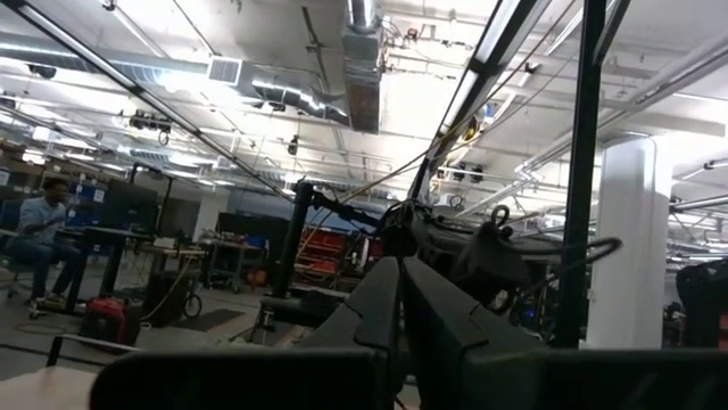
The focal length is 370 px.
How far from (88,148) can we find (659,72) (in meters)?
6.678

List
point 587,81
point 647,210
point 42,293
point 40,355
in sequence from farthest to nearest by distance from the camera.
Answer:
point 42,293
point 647,210
point 40,355
point 587,81

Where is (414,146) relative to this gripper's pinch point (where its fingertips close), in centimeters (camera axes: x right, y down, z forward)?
(61.9, -85.0, 481.3)

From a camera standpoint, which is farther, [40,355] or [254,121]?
[254,121]

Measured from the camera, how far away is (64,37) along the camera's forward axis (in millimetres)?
3431

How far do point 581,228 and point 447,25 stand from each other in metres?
2.506

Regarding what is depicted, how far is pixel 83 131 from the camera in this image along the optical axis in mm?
5239

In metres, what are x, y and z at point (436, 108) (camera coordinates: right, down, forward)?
(0.710, -1.031, 3.804)

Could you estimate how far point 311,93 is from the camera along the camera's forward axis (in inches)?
141.36

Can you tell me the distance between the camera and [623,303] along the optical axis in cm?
329.0

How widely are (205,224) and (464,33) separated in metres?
4.354

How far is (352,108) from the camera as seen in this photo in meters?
3.629

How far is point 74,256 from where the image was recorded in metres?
4.111

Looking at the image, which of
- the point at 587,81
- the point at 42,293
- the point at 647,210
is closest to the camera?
the point at 587,81

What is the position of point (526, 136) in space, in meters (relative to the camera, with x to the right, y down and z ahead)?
(1.746, -0.799, 4.042)

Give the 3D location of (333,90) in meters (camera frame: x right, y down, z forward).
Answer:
(-0.351, -1.237, 3.860)

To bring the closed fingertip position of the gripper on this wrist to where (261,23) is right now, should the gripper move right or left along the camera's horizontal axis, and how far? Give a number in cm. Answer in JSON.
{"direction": "left", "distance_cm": 91.8}

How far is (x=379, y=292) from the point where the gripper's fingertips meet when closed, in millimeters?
30

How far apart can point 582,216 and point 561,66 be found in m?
2.737

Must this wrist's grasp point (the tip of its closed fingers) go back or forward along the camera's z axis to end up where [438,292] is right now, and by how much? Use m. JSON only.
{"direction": "back", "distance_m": 0.029}

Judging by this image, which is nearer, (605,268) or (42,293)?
(605,268)

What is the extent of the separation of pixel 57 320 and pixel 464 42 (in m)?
4.645

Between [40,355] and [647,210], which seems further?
[647,210]

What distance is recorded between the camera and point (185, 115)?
5.023 m

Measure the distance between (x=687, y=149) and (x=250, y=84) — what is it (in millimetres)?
4383

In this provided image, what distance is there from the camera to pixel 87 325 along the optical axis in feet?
10.993

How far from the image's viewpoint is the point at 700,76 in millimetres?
2566
